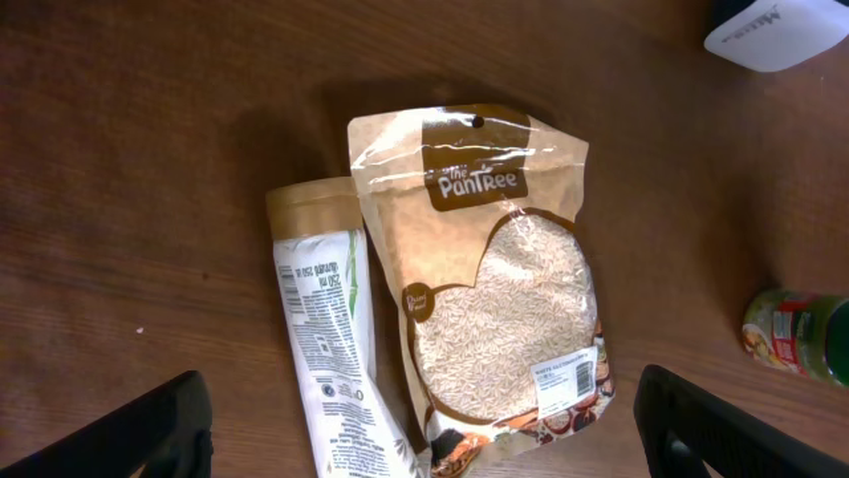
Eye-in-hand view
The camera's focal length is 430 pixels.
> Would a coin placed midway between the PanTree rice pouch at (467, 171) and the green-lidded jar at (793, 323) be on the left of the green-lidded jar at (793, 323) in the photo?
yes
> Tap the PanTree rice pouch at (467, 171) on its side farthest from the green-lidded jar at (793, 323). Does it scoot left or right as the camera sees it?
right
